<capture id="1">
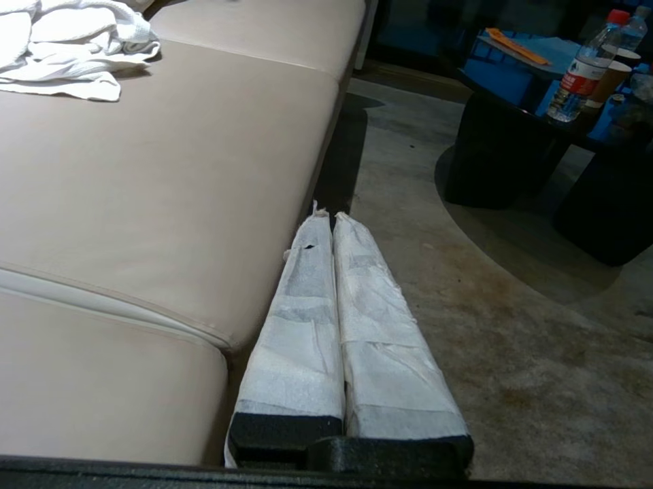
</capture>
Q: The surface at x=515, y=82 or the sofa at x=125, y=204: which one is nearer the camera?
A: the sofa at x=125, y=204
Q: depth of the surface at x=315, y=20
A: about 1255 millimeters
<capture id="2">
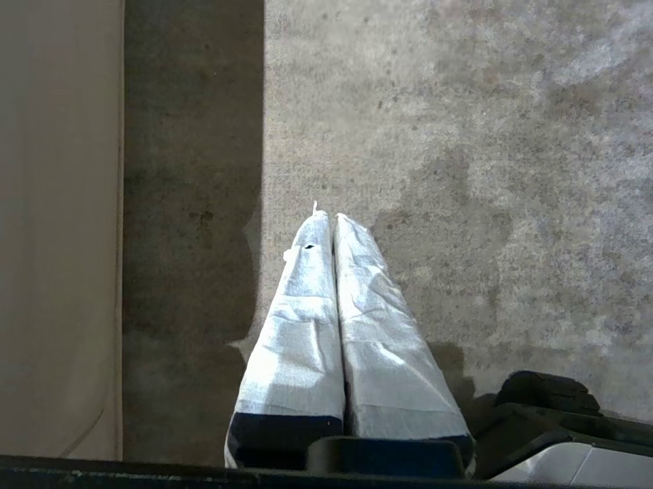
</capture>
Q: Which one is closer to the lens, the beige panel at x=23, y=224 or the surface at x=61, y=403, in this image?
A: the beige panel at x=23, y=224
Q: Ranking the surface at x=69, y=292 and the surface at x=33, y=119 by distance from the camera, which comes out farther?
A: the surface at x=69, y=292
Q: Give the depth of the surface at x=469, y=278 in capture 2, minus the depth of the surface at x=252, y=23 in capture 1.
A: -526 millimeters
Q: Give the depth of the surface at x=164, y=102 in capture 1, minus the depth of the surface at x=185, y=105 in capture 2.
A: 129 millimeters
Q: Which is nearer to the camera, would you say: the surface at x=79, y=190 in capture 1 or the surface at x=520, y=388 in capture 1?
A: the surface at x=79, y=190 in capture 1
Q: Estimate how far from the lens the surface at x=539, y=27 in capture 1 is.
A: about 2299 millimeters
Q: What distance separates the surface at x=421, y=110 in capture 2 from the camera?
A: about 600 millimeters
